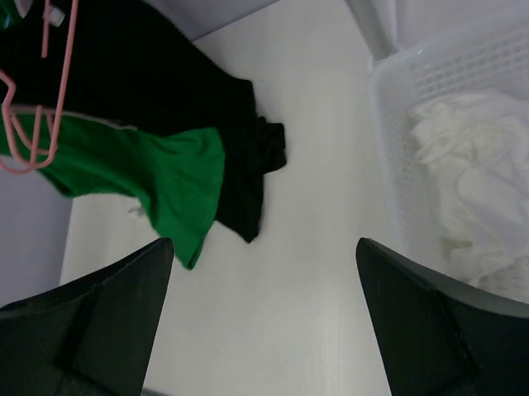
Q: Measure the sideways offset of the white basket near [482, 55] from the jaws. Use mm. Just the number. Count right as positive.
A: 225
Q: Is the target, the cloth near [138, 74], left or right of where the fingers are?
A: left
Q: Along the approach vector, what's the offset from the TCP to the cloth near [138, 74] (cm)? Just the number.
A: 36.1
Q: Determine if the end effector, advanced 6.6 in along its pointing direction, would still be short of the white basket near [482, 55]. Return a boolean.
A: true
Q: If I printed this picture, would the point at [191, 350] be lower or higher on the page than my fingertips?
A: lower
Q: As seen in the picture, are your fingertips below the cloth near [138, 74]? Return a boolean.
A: true
